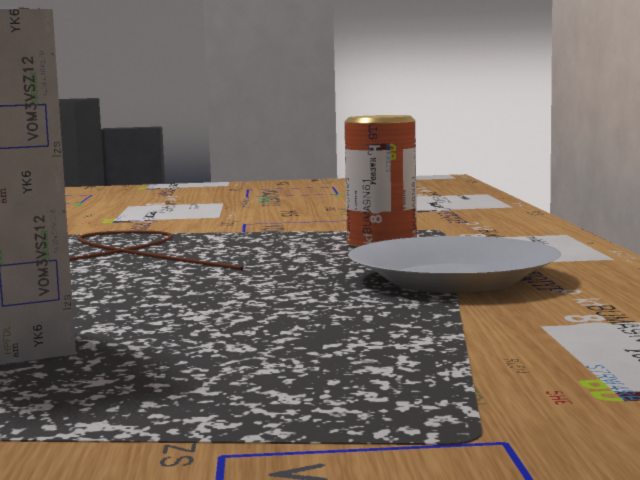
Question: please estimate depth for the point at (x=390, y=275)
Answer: 74.9 centimetres.

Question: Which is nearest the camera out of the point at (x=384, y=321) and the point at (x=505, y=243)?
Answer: The point at (x=384, y=321).

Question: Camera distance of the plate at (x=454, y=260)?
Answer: 84.1 centimetres.

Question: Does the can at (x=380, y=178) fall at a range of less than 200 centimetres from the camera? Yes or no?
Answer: Yes.

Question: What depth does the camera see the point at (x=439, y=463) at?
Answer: 42.3 centimetres.

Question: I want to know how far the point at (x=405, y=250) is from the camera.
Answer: 84.7 centimetres.

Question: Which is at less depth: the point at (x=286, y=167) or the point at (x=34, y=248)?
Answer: The point at (x=34, y=248).

